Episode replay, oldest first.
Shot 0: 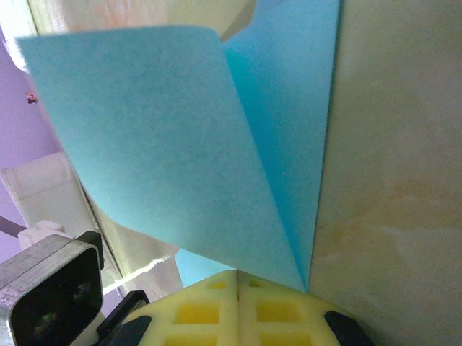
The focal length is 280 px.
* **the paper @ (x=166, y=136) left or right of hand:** left
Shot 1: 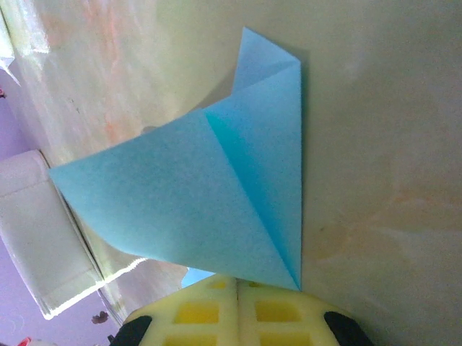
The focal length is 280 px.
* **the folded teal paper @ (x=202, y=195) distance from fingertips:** 4.1 centimetres
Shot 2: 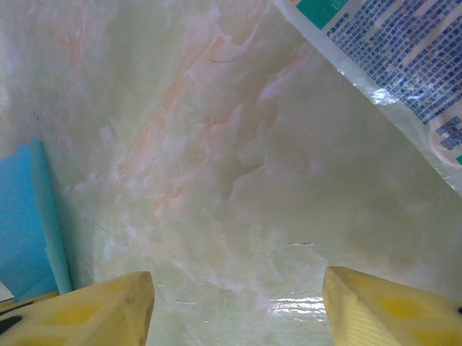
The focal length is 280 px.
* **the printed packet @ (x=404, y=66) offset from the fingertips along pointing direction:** 2.2 centimetres
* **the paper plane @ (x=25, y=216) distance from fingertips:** 25.2 centimetres
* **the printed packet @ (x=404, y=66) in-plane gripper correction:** 5.1 centimetres right / 6.6 centimetres up
